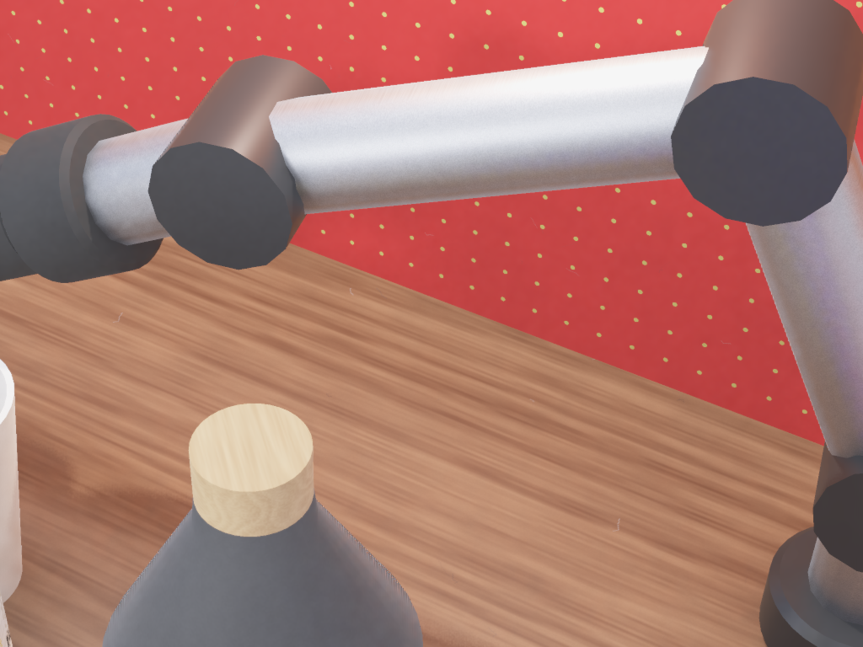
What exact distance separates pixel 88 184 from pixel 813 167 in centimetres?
30.0

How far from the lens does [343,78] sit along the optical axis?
0.86 m

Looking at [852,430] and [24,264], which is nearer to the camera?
[852,430]

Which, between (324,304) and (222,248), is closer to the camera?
(222,248)

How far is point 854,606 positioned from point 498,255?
276mm

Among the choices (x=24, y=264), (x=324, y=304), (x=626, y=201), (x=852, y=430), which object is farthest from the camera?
(x=324, y=304)

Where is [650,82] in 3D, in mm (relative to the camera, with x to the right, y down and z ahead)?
(78, -86, 586)

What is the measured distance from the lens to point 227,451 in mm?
398

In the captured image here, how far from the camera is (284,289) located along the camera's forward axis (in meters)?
0.93

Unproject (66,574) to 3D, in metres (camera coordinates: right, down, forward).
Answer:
(-0.170, 0.117, 0.766)

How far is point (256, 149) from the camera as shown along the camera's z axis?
633mm

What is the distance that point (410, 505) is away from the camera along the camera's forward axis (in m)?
0.81

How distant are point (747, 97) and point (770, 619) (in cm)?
27.8

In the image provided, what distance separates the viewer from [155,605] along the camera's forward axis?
42.2cm

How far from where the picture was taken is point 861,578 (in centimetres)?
69.5

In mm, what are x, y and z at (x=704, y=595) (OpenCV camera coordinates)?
(128, 127, 768)

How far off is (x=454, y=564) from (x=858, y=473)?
8.35 inches

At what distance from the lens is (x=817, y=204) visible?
57.2cm

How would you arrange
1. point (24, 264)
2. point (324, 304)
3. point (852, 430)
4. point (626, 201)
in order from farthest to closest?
1. point (324, 304)
2. point (626, 201)
3. point (24, 264)
4. point (852, 430)

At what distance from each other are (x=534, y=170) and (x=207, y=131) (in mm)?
128

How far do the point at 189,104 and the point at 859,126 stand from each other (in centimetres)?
38.6

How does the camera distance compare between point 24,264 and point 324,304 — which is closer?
point 24,264

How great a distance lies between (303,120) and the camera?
2.098ft
